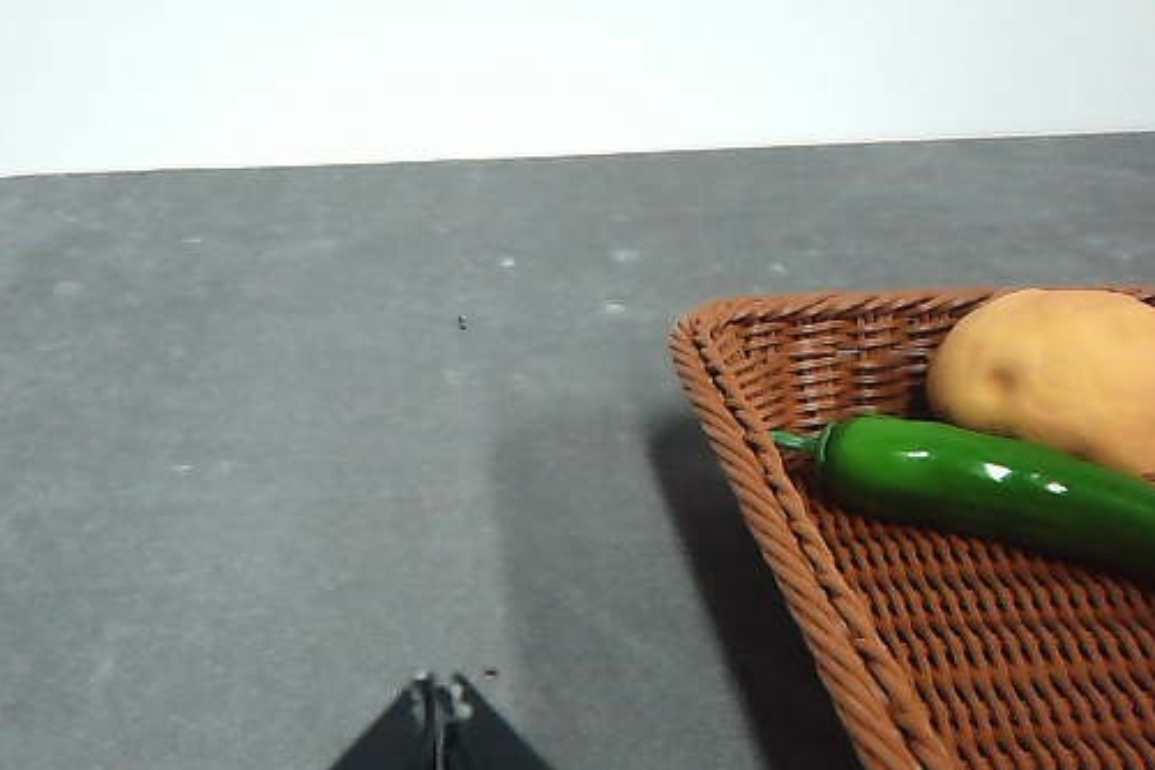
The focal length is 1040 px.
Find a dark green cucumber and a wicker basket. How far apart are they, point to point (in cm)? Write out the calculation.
Dark green cucumber: at (987, 482), depth ≈ 31.2 cm
Wicker basket: at (838, 616), depth ≈ 23.2 cm
Gap in the image plane ≈ 8.1 cm
Depth gap = 31.2 - 23.2 = 8.0 cm
Total distance = sqrt(gap in the image plane^2 + depth gap^2) = sqrt(8.1^2 + 8.0^2) = 11.4 cm
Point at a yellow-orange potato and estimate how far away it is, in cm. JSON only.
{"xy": [1054, 370], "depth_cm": 31.3}
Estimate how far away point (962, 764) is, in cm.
25.2
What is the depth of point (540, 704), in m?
0.292
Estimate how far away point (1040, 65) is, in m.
0.705
